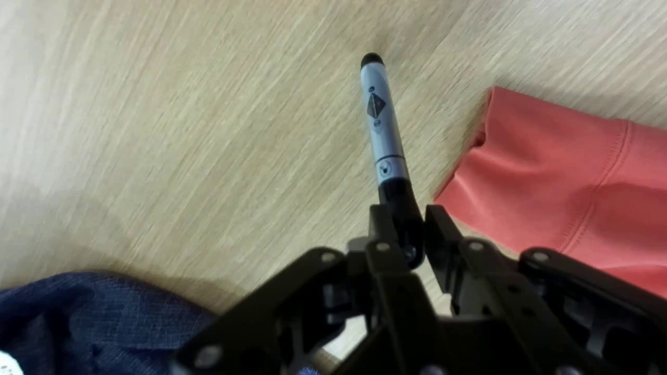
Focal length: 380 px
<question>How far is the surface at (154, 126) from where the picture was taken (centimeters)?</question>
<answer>Somewhere near 29.1 cm.</answer>
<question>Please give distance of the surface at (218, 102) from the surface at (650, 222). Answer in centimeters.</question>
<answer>Somewhere around 27.8 cm.</answer>
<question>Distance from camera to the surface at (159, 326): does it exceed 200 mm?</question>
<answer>yes</answer>
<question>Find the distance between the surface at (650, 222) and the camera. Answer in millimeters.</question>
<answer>It's roughly 213 mm from the lens.</answer>
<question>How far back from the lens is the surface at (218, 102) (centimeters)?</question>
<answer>Estimated at 27.4 cm.</answer>
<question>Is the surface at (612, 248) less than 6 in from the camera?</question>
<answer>no</answer>
